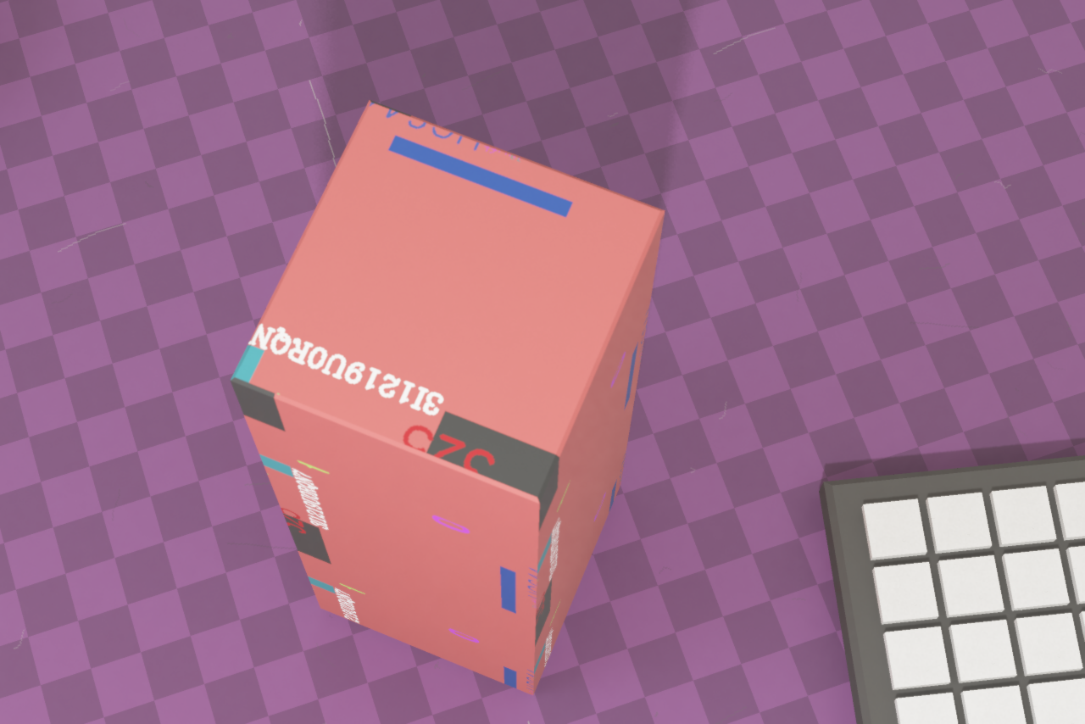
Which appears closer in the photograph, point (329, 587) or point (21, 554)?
point (329, 587)

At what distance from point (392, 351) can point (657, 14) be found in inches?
11.21

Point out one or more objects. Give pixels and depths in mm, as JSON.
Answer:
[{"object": "box", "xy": [452, 388], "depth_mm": 402}]

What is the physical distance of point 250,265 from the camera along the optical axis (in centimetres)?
62.5

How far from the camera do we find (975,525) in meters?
0.58

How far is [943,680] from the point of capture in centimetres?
56.4

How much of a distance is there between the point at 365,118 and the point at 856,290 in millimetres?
244

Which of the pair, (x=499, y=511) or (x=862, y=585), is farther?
(x=862, y=585)

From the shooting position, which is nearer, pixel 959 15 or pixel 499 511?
pixel 499 511

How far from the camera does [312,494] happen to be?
0.46m

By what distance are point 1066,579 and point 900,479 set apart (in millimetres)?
55

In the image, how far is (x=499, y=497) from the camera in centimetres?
40.2

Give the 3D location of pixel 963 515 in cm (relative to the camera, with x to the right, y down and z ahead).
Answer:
(12.2, 4.4, 58.1)

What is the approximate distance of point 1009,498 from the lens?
0.58 m

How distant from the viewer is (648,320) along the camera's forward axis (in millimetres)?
620

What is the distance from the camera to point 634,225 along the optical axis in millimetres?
415

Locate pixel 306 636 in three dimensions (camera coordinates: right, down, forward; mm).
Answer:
(-69, 80, 584)

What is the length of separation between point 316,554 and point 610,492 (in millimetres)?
95
